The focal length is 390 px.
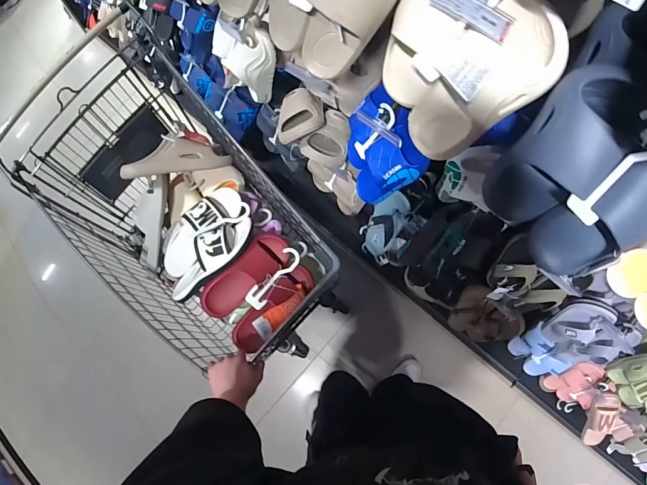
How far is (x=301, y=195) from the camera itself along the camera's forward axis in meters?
1.468

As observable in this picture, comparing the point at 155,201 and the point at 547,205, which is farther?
the point at 155,201

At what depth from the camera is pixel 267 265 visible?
2.674ft

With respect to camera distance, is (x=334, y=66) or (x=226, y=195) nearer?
(x=334, y=66)

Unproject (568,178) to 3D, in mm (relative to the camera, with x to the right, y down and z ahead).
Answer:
(279, -75, 370)

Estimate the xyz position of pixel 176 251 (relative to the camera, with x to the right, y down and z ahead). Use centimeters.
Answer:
(-36.7, 2.2, 90.6)

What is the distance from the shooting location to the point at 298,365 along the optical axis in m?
1.409

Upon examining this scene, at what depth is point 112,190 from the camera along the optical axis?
0.934 metres

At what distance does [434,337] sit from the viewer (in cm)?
142.1

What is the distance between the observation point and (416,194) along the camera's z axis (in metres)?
1.042

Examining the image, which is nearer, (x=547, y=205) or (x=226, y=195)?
(x=547, y=205)

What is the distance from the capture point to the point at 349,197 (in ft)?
3.668

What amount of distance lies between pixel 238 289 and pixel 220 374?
19.9cm

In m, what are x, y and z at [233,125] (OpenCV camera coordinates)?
(-0.296, -0.380, 1.186)

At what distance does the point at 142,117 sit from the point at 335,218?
2.541 ft

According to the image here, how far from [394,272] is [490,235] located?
59.9cm

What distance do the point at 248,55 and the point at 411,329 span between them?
1.134m

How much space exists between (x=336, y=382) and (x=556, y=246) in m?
0.688

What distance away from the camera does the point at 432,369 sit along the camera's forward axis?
1.402 metres

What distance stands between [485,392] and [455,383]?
0.511 ft

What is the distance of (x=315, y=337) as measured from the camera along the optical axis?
56.58 inches
